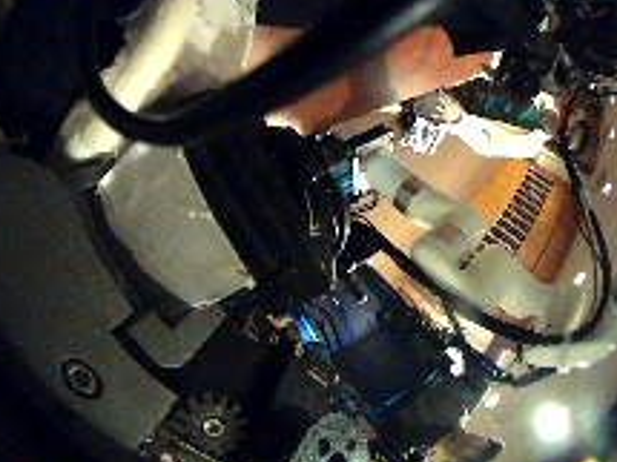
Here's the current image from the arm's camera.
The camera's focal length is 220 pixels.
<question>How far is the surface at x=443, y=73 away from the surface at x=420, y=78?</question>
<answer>The direct distance between the surface at x=443, y=73 and the surface at x=420, y=78 works out to 9.9 centimeters.</answer>
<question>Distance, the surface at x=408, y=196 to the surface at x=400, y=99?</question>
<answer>The direct distance between the surface at x=408, y=196 and the surface at x=400, y=99 works out to 21.0 centimeters.</answer>
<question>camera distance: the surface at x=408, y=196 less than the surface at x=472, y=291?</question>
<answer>no</answer>
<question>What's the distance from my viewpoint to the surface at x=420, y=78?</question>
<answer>The z-distance from the camera to the surface at x=420, y=78 is 34.2 centimeters.</answer>
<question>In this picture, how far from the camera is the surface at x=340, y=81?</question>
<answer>The image puts the surface at x=340, y=81 at a depth of 27.7 centimeters.</answer>
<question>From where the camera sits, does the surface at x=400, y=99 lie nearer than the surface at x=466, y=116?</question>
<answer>yes</answer>
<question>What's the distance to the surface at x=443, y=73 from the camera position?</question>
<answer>From the lens, the surface at x=443, y=73 is about 36.0 centimeters away.</answer>
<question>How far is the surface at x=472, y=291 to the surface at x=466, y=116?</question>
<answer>The 3D distance between the surface at x=472, y=291 and the surface at x=466, y=116 comes to 87.9 centimeters.</answer>
